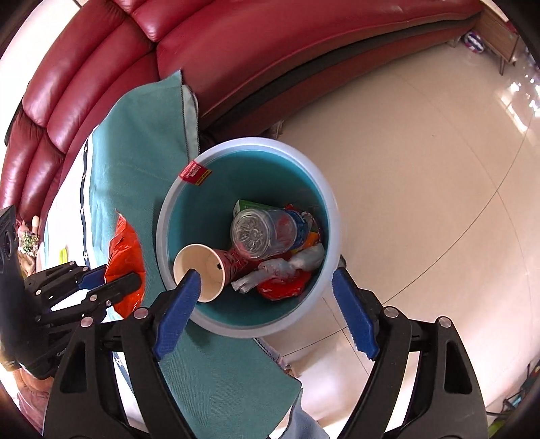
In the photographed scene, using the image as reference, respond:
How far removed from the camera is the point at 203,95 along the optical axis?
1.179 ft

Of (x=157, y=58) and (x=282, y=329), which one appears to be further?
(x=157, y=58)

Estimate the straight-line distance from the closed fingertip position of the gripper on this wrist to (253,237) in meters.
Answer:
0.12

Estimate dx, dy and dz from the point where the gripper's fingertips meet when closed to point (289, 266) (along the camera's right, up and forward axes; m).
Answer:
(0.029, -0.031, 0.152)

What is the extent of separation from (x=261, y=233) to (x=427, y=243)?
22.01 inches

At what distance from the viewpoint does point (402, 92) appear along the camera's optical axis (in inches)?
22.71

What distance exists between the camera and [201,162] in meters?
0.26

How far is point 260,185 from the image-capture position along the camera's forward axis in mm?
338

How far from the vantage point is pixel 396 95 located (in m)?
0.58

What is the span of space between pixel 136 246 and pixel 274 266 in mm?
175

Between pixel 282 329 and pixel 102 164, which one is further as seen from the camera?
pixel 102 164

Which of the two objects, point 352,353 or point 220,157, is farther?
point 352,353

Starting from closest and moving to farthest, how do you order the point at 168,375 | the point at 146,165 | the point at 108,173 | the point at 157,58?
the point at 168,375 → the point at 108,173 → the point at 146,165 → the point at 157,58

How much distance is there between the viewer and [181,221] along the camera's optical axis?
28.3cm

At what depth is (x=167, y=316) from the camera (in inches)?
2.77

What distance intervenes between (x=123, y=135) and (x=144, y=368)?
38.9 cm

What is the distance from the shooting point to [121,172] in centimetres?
25.2

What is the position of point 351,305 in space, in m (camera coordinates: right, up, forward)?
(0.038, -0.040, 0.083)

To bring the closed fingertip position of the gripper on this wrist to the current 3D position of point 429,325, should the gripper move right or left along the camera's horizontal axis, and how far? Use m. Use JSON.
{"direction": "right", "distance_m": 0.069}

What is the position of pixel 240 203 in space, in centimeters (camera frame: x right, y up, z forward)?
(-4.8, 2.5, 36.8)

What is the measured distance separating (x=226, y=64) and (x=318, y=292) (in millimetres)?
436

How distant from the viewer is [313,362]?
20.94 inches

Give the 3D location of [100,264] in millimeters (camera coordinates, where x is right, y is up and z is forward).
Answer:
(-238, -67, 219)

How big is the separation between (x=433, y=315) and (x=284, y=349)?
49.5 cm

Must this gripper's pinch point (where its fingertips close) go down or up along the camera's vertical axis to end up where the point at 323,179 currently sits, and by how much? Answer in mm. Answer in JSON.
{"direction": "up", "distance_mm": 74}

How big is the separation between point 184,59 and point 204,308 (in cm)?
51.7

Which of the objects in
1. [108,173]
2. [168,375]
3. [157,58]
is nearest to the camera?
[168,375]
